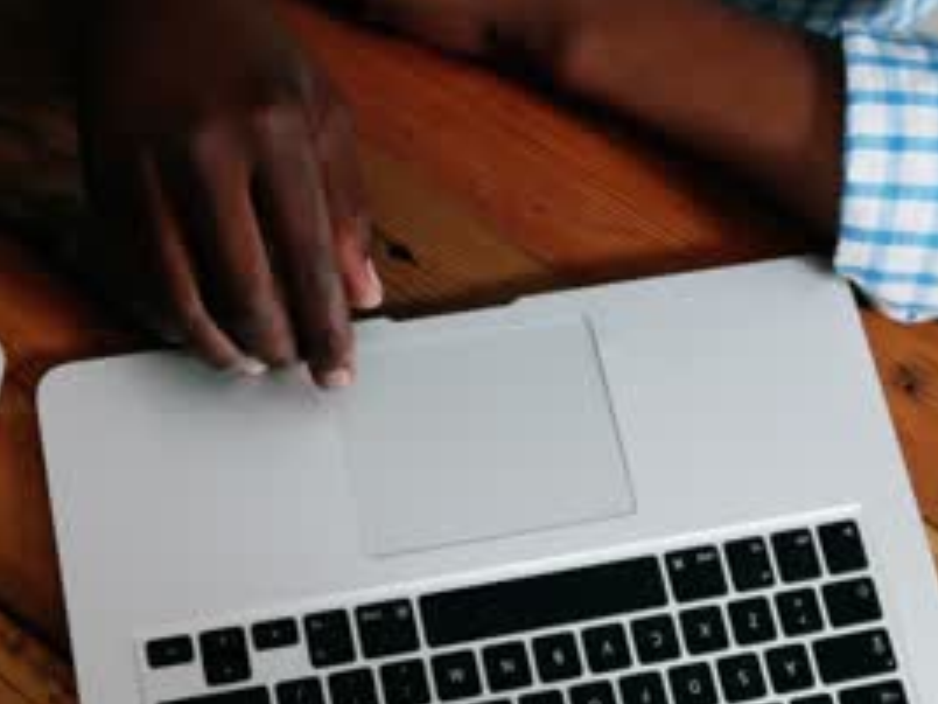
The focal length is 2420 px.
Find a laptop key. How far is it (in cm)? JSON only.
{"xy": [544, 600], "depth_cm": 93.6}
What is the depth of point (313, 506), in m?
0.94
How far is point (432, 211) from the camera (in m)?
0.99
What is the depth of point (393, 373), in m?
0.96
